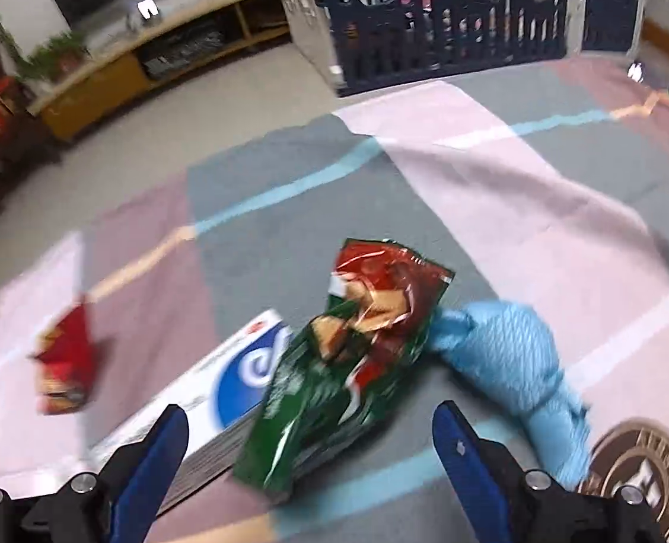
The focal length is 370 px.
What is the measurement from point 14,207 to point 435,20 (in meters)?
2.342

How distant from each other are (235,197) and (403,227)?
0.132m

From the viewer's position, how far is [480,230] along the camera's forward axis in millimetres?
218

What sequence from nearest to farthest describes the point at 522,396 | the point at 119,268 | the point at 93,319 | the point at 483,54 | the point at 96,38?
the point at 522,396
the point at 93,319
the point at 119,268
the point at 483,54
the point at 96,38

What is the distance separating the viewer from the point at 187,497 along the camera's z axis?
15.2 cm

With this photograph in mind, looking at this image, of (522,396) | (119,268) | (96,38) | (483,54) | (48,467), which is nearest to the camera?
(522,396)

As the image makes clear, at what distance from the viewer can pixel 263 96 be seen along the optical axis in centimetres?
142.0

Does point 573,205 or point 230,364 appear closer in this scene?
point 230,364

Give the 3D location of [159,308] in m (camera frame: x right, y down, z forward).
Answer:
(-0.118, 0.023, 0.225)

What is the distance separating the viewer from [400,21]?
106.4cm

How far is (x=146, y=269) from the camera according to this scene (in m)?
0.248

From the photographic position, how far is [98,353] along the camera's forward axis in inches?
8.38

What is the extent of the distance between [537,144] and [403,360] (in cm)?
23.3

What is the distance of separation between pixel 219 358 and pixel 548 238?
20.9 cm

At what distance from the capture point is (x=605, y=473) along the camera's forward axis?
0.403 feet

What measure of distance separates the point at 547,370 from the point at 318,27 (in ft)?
4.512

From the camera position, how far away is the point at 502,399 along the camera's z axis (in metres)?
0.140

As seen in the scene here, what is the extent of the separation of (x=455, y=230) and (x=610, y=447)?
0.158 meters

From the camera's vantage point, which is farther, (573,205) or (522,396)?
(573,205)

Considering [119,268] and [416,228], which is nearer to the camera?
[416,228]

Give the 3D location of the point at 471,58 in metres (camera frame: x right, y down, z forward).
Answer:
(0.563, -0.878, 1.233)

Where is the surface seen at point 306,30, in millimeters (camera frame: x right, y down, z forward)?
(-101, -1045, 1322)

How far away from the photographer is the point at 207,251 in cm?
24.6
